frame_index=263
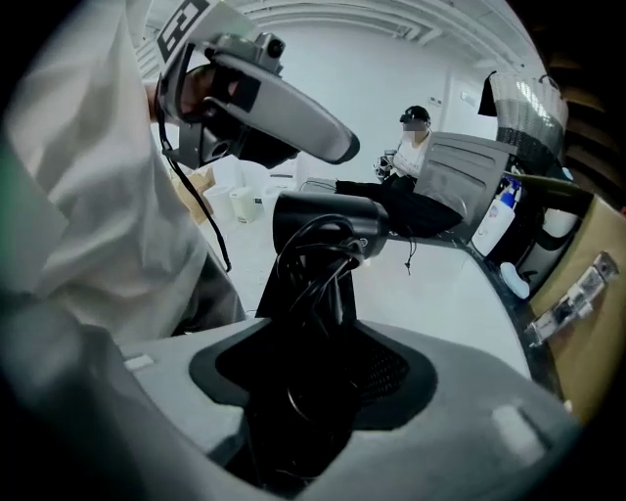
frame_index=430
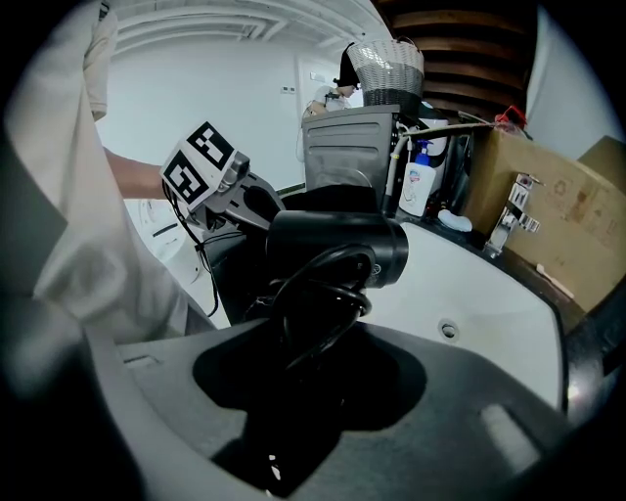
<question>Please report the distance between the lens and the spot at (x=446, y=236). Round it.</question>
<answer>approximately 10 inches</answer>
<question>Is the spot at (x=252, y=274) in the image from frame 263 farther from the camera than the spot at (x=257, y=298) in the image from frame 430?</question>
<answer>yes</answer>
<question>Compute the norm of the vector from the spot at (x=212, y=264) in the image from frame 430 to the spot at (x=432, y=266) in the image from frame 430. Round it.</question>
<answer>approximately 15 inches</answer>
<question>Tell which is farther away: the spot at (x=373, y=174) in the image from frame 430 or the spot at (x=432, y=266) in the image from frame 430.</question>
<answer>the spot at (x=373, y=174) in the image from frame 430</answer>
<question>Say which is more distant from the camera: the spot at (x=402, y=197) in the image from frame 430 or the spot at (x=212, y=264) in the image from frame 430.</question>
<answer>the spot at (x=402, y=197) in the image from frame 430</answer>
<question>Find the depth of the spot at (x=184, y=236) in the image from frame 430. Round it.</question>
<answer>approximately 49 inches</answer>
